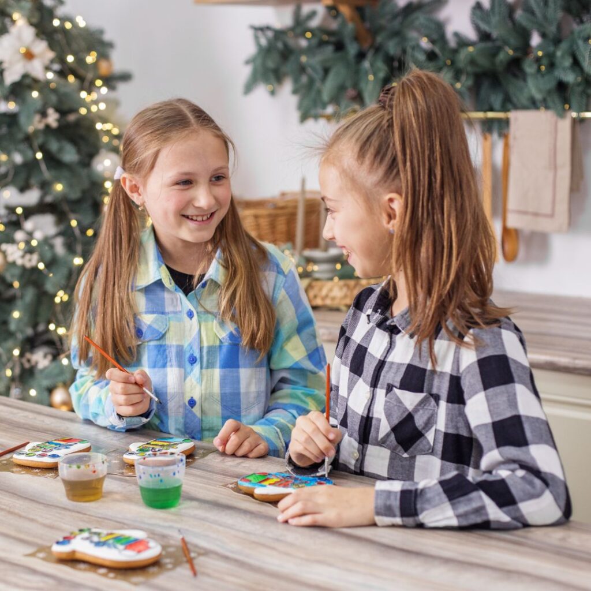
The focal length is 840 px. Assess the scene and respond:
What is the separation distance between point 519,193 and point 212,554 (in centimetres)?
203

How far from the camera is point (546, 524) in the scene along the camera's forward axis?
3.62 feet

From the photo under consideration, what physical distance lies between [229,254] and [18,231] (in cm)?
150

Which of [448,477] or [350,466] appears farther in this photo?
[350,466]

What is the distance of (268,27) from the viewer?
3.21 metres

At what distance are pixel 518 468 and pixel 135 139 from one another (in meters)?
1.04

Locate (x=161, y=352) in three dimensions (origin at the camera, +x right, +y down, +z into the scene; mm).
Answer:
(-268, 114, 1685)

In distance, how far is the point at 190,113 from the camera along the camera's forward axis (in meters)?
1.70

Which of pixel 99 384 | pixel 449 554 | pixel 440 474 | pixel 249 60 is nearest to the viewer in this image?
pixel 449 554

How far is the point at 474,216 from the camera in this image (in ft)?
4.02

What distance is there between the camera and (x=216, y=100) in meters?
3.60

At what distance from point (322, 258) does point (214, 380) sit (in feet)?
3.75

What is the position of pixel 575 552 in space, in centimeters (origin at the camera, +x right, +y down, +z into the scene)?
(34, 32, 104)

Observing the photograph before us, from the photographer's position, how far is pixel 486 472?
1.14 meters

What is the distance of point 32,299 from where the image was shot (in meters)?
2.99

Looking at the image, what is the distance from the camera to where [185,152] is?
164 cm

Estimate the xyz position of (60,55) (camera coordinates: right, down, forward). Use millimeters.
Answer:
(-849, -866, 3033)

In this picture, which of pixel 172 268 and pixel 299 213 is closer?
pixel 172 268

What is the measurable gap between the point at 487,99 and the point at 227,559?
7.05 feet

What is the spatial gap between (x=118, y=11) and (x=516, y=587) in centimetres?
350

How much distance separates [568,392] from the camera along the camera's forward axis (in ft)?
7.00

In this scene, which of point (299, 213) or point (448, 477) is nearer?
point (448, 477)

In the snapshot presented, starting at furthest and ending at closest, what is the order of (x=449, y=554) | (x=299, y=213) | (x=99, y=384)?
(x=299, y=213) > (x=99, y=384) > (x=449, y=554)
